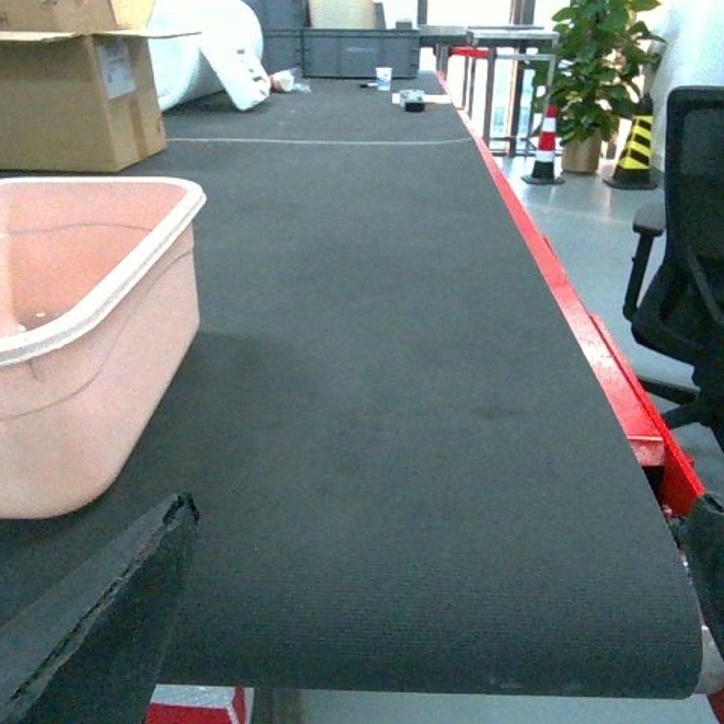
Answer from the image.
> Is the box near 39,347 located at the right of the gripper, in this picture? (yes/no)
No
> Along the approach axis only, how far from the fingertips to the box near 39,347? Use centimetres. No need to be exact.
~18 centimetres
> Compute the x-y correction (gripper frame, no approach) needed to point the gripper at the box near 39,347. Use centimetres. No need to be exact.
Left: 18 centimetres, then down: 7 centimetres
